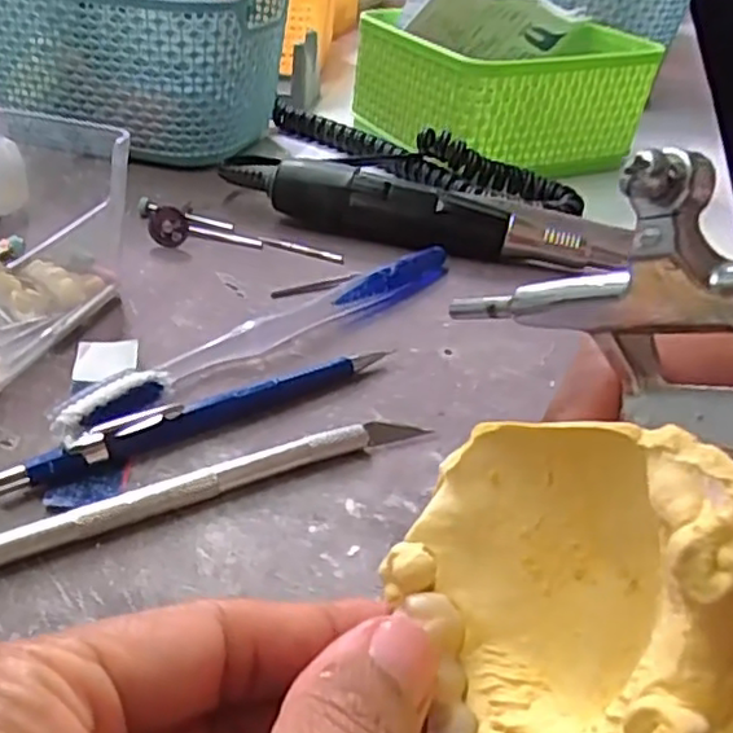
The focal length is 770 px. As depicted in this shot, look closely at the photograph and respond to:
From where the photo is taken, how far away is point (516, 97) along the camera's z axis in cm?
41.6

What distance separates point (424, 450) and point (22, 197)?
22.5 centimetres

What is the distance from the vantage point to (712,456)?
11.3 centimetres

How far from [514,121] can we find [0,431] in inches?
12.23

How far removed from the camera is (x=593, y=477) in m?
0.137

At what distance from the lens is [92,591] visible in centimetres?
17.5

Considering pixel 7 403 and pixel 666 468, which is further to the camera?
pixel 7 403

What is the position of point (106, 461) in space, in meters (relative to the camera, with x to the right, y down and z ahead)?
(-0.075, 0.027, 0.209)

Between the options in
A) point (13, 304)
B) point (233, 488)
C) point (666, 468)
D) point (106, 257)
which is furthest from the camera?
point (106, 257)

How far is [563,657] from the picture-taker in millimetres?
132

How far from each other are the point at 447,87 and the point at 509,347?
7.17 inches

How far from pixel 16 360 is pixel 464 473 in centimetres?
16.6

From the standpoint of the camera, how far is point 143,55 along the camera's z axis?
1.233 ft

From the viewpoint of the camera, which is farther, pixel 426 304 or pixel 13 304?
pixel 426 304

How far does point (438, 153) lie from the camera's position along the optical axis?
1.370 feet

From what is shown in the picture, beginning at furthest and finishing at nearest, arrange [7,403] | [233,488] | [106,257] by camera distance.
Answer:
[106,257]
[7,403]
[233,488]

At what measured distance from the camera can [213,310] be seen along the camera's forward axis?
29.3 cm

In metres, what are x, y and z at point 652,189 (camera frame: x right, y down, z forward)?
(0.043, -0.027, 0.131)

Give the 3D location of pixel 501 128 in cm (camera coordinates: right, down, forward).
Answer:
(6.6, -12.1, 42.1)

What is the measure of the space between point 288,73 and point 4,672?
21.54 inches

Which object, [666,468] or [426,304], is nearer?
[666,468]

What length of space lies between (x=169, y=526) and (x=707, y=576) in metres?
0.135

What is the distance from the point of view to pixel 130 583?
179 millimetres
